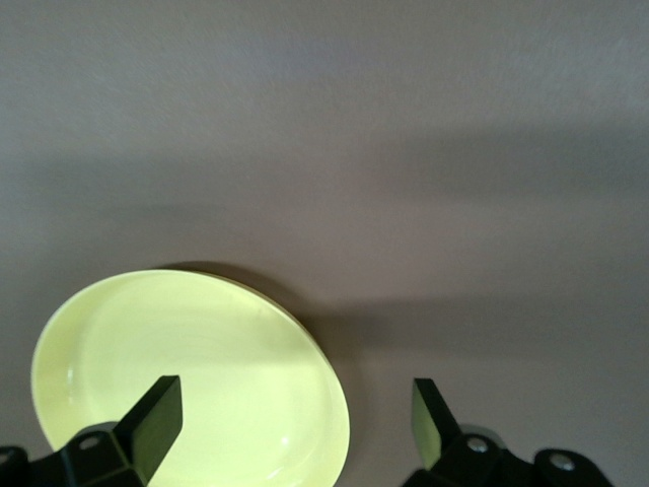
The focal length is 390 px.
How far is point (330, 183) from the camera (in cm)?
19.1
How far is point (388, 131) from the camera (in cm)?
18.1
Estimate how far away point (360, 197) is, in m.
0.191
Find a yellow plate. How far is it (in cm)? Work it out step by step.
Location: (267, 423)
Endpoints: (31, 378), (336, 378)
Apparent size = 336 - 31 = 305 px
Real size ≈ 17.6 cm
Distance from the camera = focal length * real size / apparent size = 390 * 17.6 / 305 = 22.5 cm
